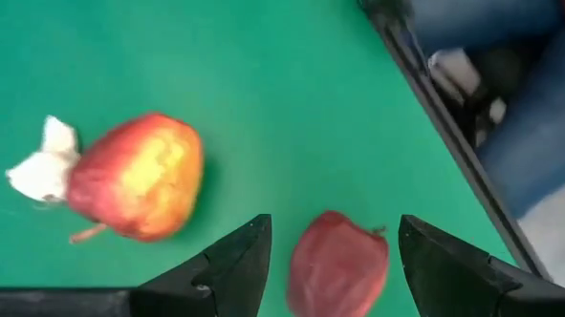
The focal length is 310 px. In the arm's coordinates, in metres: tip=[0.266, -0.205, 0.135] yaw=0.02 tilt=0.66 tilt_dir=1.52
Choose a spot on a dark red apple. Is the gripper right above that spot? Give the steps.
Dark red apple: at (336, 272)
Spot straight below the gripper: (318, 248)
Offset right in the image ≈ 0.011 m
Offset up in the image ≈ -0.014 m
Image right, in the arm's axes = (cos(yaw), sin(yaw)) = (cos(0.02), sin(0.02)) = (1.000, 0.020)
Image up, in the arm's axes = (-sin(yaw), cos(yaw)) = (-0.020, 1.000)
Move = offset right × image right + offset up × image up = 0.011 × (1.000, 0.020) + (-0.014) × (-0.020, 1.000) = (0.011, -0.014) m
Target = tip + move = (0.266, -0.205) + (0.011, -0.014) = (0.277, -0.219) m
Distance to move = √(0.011² + (-0.014)²) = 0.018 m
Lined up (within 0.02 m)? 0.018 < 0.02, so yes
